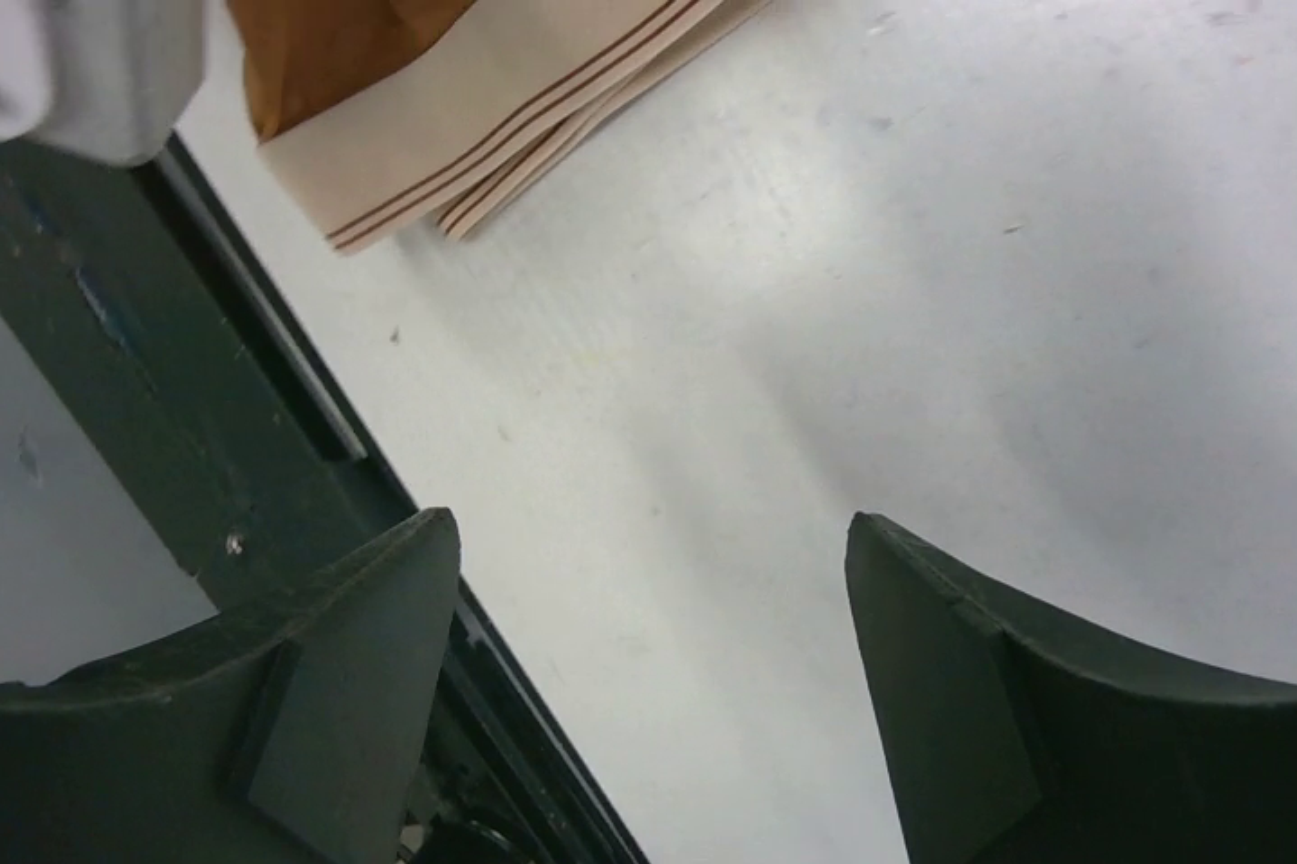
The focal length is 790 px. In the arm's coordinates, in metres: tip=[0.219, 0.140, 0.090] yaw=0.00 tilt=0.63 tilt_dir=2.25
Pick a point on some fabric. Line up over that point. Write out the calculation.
Fabric: pixel (466, 121)
Going straight down, the gripper lands at: (775, 394)
Offset right in the picture: about -0.090 m
Offset up in the picture: about 0.070 m
Picture right, in the arm's axes = (cos(yaw), sin(yaw)) = (cos(0.00), sin(0.00)) = (1.000, 0.000)
Picture up, in the arm's axes = (-sin(yaw), cos(yaw)) = (0.000, 1.000)
Move = offset right * picture right + offset up * picture up = -0.090 * (1.000, 0.000) + 0.070 * (0.000, 1.000) = (-0.090, 0.070) m
Goal = tip + move = (0.219, 0.140) + (-0.090, 0.070) = (0.129, 0.210) m
Length of the move = sqrt((-0.090)^2 + 0.070^2) = 0.114 m
Lined up before the move (within 0.02 m)? 0.114 >= 0.02, so no
